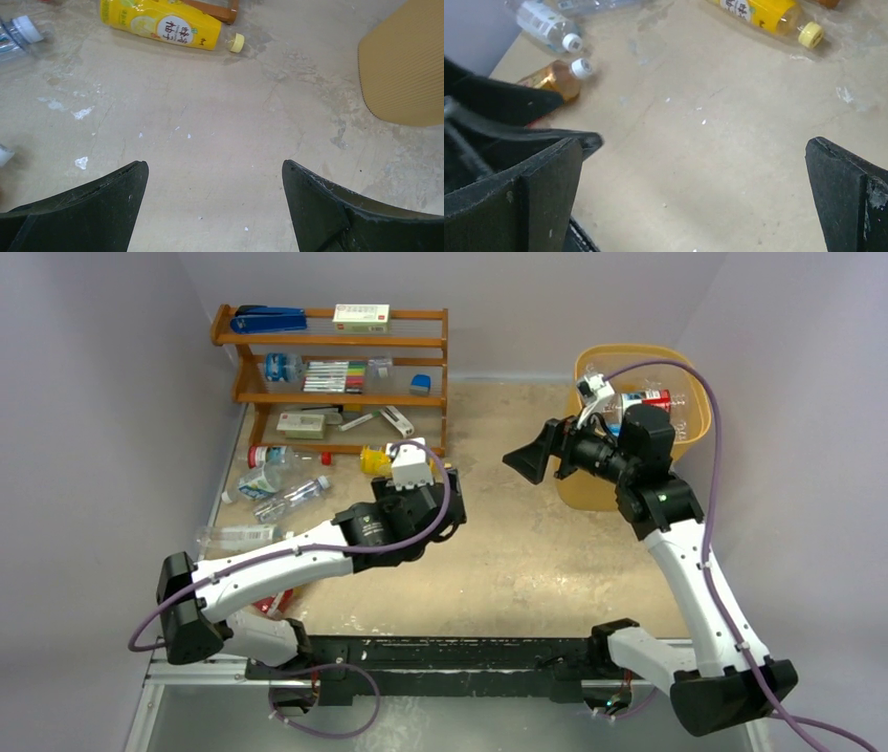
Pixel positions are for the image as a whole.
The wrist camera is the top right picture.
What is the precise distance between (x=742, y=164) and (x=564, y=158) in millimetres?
365

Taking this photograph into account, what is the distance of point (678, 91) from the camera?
55.3cm

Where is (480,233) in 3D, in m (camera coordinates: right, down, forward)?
(-0.039, 0.023, 0.085)

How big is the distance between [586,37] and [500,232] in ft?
2.063

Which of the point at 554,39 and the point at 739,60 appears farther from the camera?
the point at 554,39

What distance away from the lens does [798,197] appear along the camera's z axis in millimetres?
427

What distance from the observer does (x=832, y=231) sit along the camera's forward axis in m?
0.121

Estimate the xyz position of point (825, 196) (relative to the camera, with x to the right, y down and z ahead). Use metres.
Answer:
(0.054, 0.024, 0.126)

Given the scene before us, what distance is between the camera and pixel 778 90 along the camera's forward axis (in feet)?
1.547

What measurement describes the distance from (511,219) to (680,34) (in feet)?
1.671

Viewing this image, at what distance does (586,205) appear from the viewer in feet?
1.914

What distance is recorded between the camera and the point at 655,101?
56.9 cm

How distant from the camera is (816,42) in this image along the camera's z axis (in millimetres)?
445

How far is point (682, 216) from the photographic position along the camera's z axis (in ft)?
1.631

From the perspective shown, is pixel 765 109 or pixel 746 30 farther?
pixel 746 30

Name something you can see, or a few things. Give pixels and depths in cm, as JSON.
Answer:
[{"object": "small amber bottle", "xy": [550, 77], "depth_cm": 60.7}]

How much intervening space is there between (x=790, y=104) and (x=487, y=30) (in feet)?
2.070

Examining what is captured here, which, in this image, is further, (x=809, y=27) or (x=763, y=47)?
(x=763, y=47)
